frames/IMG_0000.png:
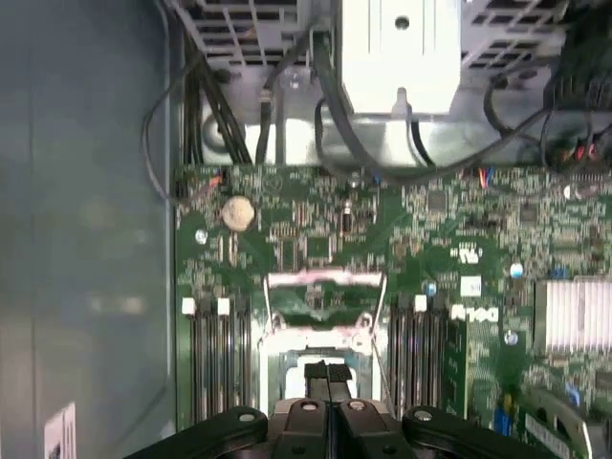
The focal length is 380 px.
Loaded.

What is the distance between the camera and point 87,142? Around 0.142 metres.
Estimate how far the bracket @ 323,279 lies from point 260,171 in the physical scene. ~0.077 metres
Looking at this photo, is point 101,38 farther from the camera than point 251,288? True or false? false
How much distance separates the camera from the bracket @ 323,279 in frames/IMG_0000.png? Around 0.232 metres.
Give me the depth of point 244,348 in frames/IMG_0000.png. Roughly 0.237 metres from the viewpoint.
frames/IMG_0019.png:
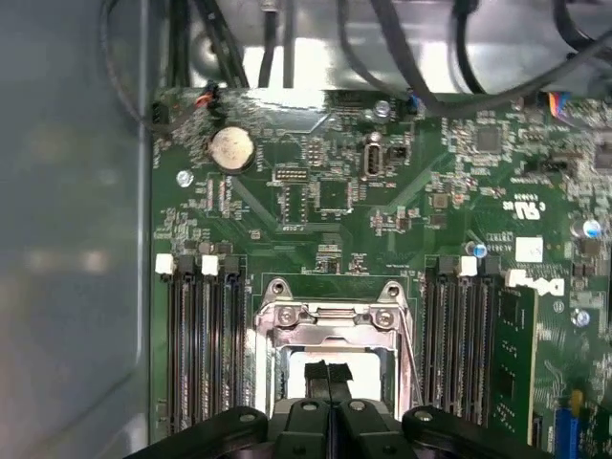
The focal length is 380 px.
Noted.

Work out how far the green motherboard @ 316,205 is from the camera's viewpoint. I'd say 0.185 metres.
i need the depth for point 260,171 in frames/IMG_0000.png Depth: 0.235 metres.
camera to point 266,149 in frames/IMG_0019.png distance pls Roughly 0.184 metres.
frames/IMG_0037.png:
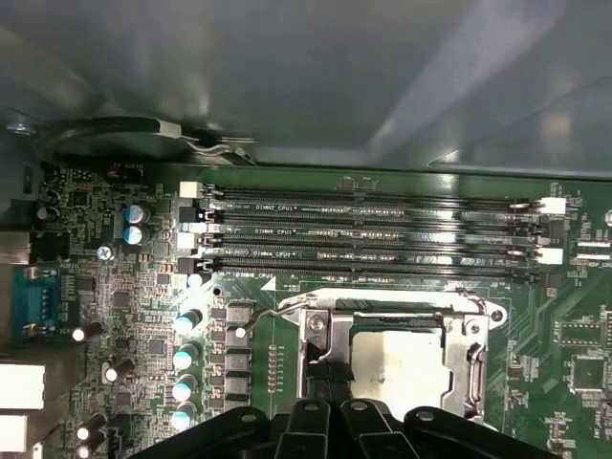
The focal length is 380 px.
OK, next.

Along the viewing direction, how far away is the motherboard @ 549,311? It's 0.173 metres away.
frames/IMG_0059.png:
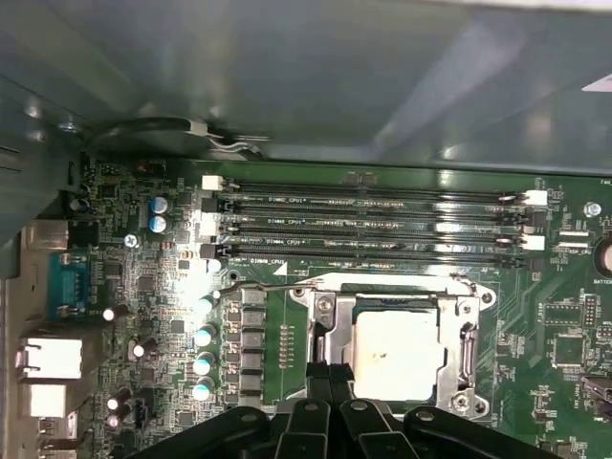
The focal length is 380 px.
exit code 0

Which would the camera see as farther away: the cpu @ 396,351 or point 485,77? Probably the cpu @ 396,351.
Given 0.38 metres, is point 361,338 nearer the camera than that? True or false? true
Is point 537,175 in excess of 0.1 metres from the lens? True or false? true
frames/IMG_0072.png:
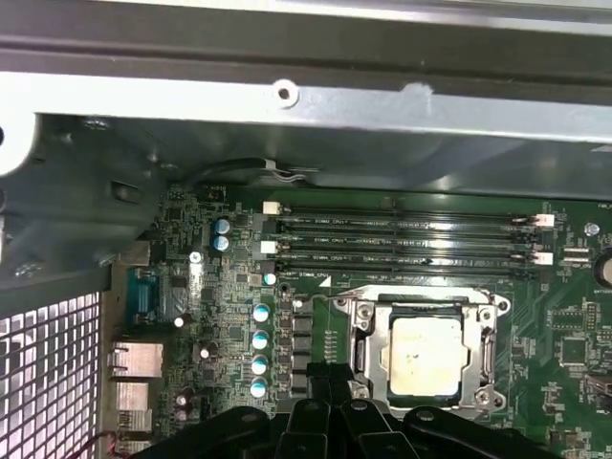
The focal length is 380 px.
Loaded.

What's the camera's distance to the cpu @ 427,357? 0.211 metres, roughly.
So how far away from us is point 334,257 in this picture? Estimated at 0.216 metres.
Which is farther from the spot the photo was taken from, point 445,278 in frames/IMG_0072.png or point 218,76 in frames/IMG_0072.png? Point 445,278 in frames/IMG_0072.png is more distant.
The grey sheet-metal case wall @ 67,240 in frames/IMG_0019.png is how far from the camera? Roughly 0.125 metres.
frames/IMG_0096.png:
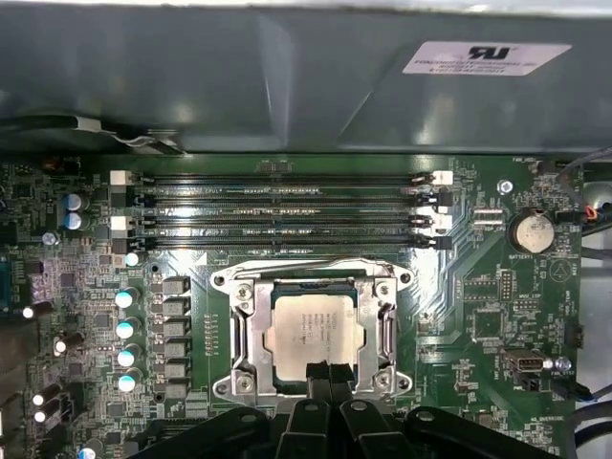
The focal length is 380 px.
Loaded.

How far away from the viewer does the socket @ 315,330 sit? Roughly 0.188 metres.
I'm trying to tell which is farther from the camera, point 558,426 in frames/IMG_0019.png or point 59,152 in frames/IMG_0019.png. Point 558,426 in frames/IMG_0019.png is deeper.
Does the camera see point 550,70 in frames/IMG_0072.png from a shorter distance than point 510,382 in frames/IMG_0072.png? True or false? true
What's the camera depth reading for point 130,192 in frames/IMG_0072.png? About 0.135 metres.
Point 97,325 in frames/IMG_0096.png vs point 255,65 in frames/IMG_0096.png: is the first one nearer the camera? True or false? false
